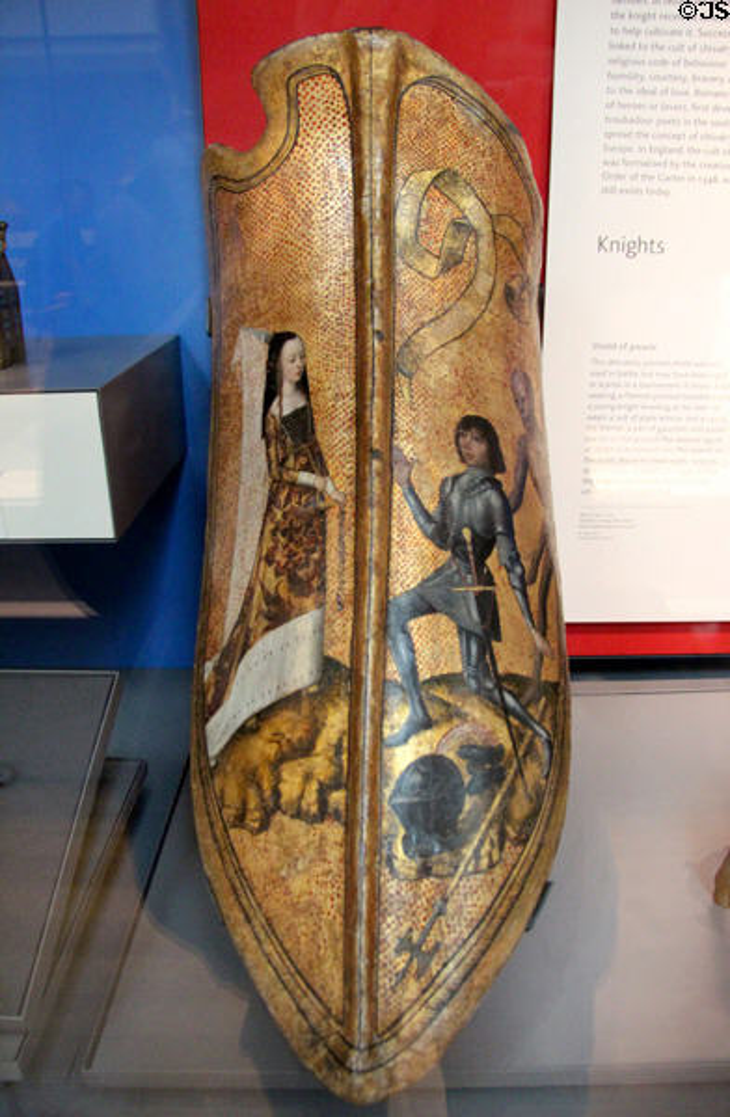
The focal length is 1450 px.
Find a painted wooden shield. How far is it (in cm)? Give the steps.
Pixel: (378, 559)
Edge pixels: (371, 30), (378, 1095)
Size in the image = sqrt((378 - 371)**2 + (1095 - 30)**2) = 1065 px
Actual size ~ 82.0 cm
Depth = focal length * actual size / size in the image = 1450 * 82.0 / 1065 = 111.6 cm
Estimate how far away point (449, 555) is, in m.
1.10
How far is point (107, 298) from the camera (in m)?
1.51
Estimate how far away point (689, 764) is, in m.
1.48
